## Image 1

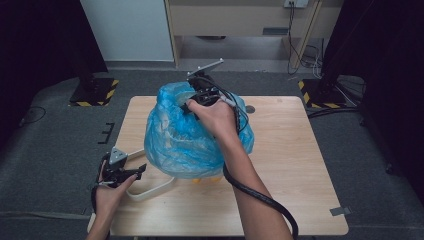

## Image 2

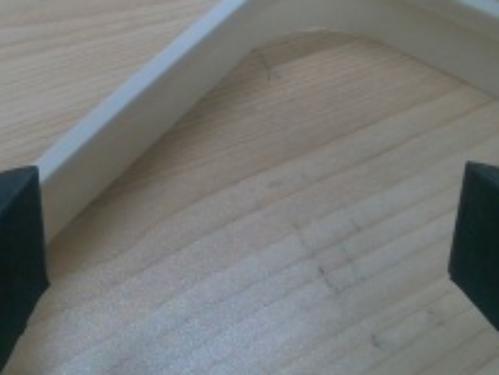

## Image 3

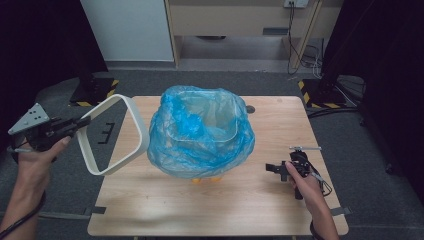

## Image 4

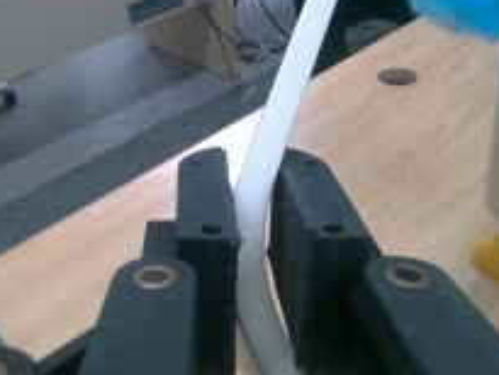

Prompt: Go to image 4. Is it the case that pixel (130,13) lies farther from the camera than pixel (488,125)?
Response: Yes.

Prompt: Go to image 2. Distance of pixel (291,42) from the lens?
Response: 0.197 m.

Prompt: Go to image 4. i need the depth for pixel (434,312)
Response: 0.067 m.

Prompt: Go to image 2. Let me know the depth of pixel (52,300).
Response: 0.142 m.

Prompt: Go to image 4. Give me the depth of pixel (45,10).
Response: 1.379 m.

